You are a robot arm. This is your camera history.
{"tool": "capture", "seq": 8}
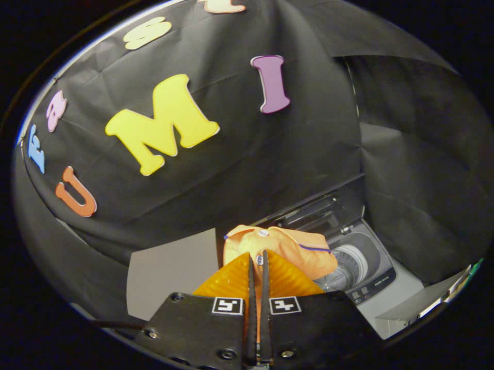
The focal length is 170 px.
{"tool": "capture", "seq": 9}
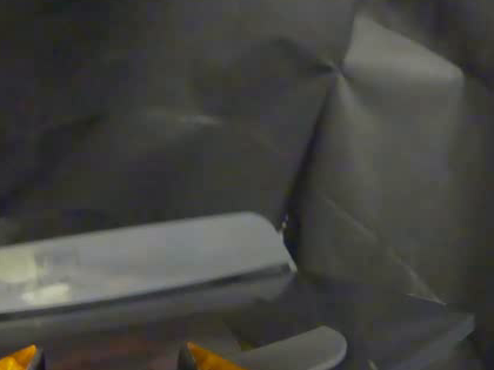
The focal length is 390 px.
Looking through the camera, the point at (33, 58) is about 17.8 inches away.
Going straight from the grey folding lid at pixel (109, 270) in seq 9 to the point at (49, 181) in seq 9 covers 17.8 inches.
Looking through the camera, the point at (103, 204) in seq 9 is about 29.4 inches away.
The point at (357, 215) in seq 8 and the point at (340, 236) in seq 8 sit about 3.5 inches from each other.
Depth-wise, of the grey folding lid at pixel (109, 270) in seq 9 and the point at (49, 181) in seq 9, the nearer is the grey folding lid at pixel (109, 270) in seq 9.
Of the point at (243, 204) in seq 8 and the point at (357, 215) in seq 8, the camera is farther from the point at (243, 204) in seq 8.
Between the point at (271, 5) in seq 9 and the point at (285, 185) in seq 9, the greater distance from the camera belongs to the point at (285, 185) in seq 9.
